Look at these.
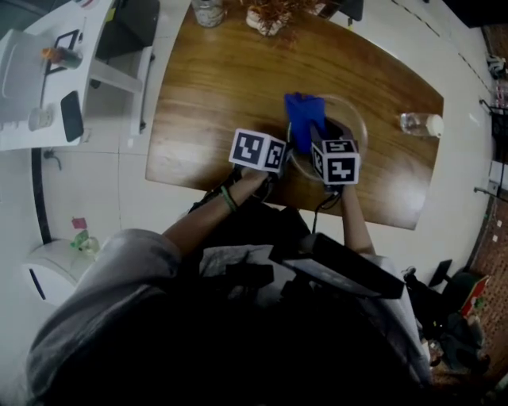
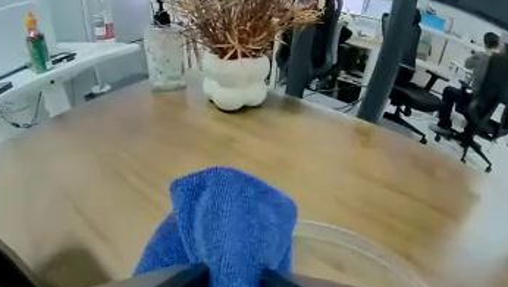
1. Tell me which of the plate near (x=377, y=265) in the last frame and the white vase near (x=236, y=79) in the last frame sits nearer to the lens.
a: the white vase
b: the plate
b: the plate
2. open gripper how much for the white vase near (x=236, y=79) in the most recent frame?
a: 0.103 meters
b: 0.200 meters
a: 0.103 meters
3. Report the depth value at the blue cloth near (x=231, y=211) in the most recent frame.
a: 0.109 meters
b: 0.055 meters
a: 0.109 meters
